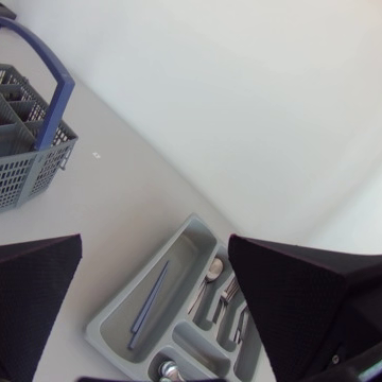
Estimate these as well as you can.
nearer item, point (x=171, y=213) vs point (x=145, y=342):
Point (x=145, y=342).
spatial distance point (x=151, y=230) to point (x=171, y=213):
10.6 cm.
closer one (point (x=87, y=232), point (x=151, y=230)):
Point (x=87, y=232).
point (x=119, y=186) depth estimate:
50.5 cm.
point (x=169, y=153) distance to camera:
77.5 cm.
